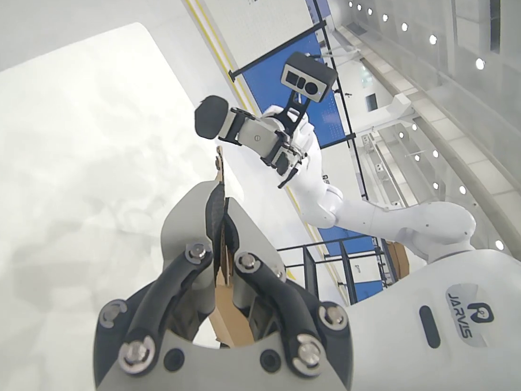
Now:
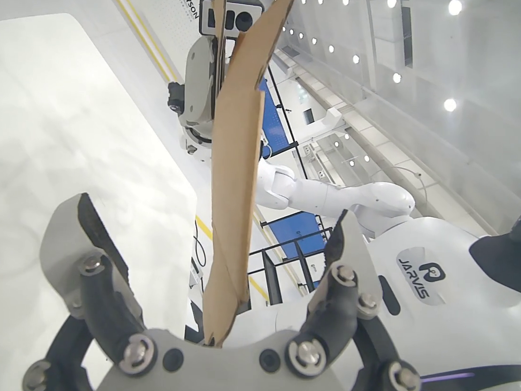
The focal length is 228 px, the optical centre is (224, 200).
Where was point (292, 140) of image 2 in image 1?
[349, 131]
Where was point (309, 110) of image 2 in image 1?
[373, 95]
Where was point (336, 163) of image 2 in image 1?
[398, 156]
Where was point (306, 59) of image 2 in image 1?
[374, 37]
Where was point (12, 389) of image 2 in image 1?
[90, 363]
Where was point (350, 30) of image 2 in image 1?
[428, 7]
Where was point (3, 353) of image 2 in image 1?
[86, 333]
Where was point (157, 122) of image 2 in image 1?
hidden
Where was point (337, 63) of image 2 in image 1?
[411, 43]
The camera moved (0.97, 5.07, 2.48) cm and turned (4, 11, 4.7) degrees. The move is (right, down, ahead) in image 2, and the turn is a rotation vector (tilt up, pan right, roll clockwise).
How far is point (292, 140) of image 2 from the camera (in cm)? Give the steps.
Match in image 1: (349, 131)
Lens distortion: small
With the camera's turn undone = (349, 131) rotated by (-4, -11, -4.7) degrees = (291, 145)
Parallax in y = 145 - 140 = 5 px, too small to triangulate
Depth ≈ 340.7 cm
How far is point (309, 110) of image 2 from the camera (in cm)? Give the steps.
Match in image 1: (373, 95)
Lens distortion: too large to triangulate
Depth ≈ 604.2 cm
